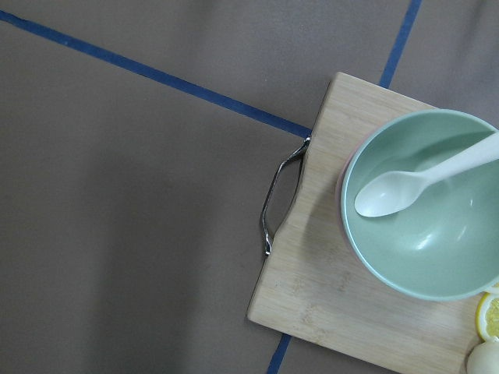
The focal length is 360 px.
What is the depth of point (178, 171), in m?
0.331
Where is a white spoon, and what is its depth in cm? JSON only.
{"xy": [392, 191], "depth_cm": 29.1}
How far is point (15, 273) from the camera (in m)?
0.328
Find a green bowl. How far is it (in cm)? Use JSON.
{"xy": [433, 249], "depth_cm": 29.7}
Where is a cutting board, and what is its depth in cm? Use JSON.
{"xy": [316, 295], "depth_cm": 32.7}
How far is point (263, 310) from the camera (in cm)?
32.6
